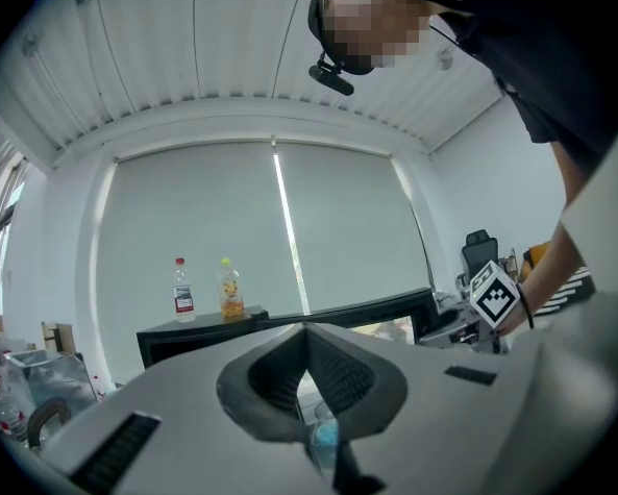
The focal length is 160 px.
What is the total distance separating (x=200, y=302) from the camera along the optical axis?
3.074ft

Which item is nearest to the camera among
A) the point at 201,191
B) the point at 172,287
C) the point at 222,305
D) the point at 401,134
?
the point at 222,305

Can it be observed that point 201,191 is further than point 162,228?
Yes

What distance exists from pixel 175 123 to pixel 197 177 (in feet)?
2.161

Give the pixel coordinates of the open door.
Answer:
[382, 313]

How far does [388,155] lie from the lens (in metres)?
2.018

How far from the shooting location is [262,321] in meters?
0.364

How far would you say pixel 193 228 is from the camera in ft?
3.389

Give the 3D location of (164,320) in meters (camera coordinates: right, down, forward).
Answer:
(-1.028, 0.528, 0.813)

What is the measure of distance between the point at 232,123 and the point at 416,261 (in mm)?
2495

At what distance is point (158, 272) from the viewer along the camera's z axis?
2.872ft

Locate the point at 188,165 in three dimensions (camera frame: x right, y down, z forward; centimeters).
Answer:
(-110.1, -76.1, 112.0)

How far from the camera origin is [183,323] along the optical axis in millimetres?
399

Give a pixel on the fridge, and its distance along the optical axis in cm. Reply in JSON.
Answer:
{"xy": [196, 335], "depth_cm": 32.4}

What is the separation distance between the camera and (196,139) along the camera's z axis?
3.725ft

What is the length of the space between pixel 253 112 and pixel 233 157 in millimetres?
530

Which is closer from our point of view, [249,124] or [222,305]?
[222,305]

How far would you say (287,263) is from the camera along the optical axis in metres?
1.204

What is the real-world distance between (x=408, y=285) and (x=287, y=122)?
7.128ft
